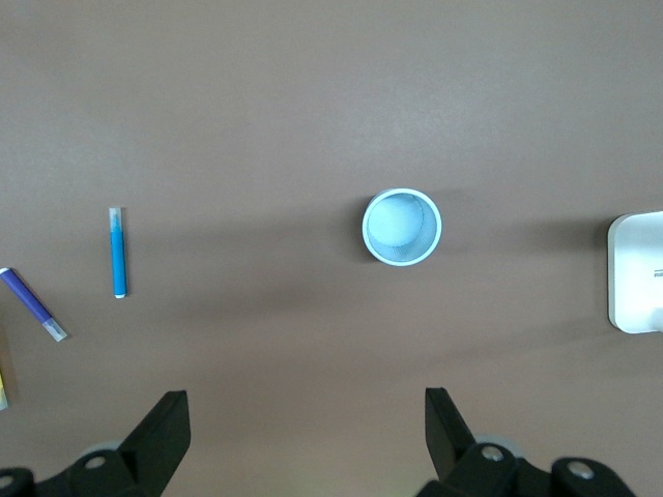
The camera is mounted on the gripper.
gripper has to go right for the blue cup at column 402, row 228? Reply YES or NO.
YES
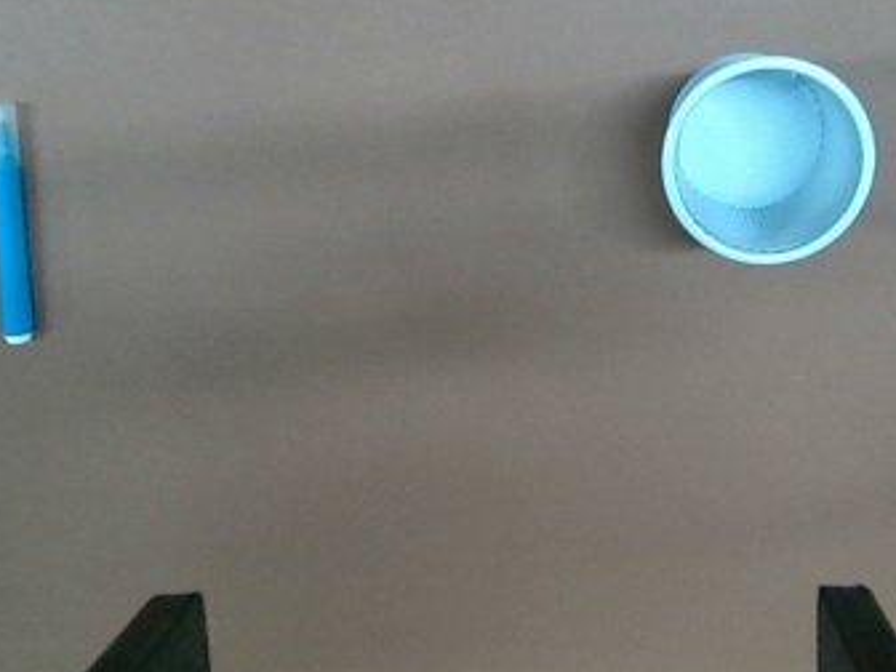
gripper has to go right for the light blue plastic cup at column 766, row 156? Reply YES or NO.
YES
